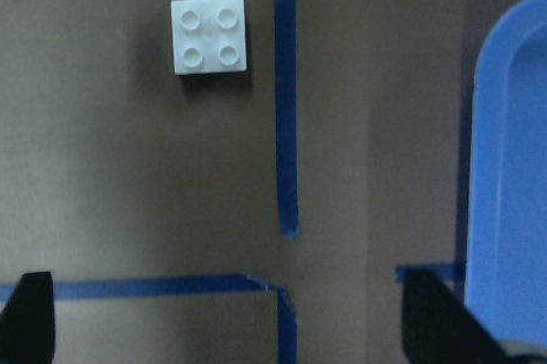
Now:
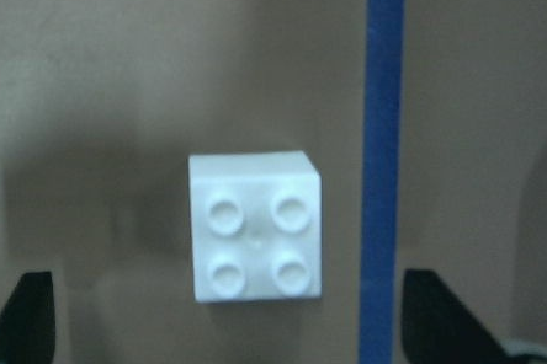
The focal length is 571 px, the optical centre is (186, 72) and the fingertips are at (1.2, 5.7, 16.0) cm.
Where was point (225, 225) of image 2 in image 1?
[190, 26]
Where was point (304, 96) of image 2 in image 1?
out of view
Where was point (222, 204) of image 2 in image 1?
[188, 13]
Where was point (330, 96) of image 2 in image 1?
out of view
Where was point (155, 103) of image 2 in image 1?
out of view
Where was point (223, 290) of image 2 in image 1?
[190, 64]
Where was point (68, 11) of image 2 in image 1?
out of view
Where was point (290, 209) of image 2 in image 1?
[226, 17]
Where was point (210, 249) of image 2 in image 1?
[182, 40]
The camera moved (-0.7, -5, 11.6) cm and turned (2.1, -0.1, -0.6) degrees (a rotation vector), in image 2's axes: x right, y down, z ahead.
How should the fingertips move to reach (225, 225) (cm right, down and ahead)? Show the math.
In image 1: (190, 26)
Lens distortion: small
Without the rotation = (190, 26) rotated by (-2.1, 0.1, 0.6) degrees = (191, 47)
Disparity in y = 47 - 225 = -178 px
Pixels from centre = 47 - 72 = -25 px
Depth = (focal length * move down - pixels from centre * move ahead) / disparity = (571 * (-5) - (-25) * 11.6) / (-178) = (-2855 - (-290)) / (-178) = -2565 / (-178) = 14.4 cm
Right of the camera = (x - centre x) * depth / focal length = (225 - 186) * 14.4 / 571 = 1.0 cm
Down from the camera = (y - centre y) * depth / focal length = (225 - 72) * 14.4 / 571 = 3.9 cm
From the fingertips = (right, down, depth) - fingertips = (1.0, 3.9, 14.4) - (1.2, 5.7, 16.0) = (-0.2, -1.8, -1.6) cm
Between the fingers? no
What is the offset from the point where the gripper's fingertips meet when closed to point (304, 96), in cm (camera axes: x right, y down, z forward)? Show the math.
In image 1: out of view, so can't triangulate
Estimated depth ~ 16.3 cm
Right of the camera = (x - centre x) * depth / focal length = (304 - 186) * 16.3 / 571 = 3.4 cm
Down from the camera = (y - centre y) * depth / focal length = (96 - 72) * 16.3 / 571 = 0.7 cm
From the fingertips = (right, down, depth) - fingertips = (3.4, 0.7, 16.3) - (1.2, 5.7, 16.0) = (2.2, -5.0, 0.3) cm
Between the fingers? no
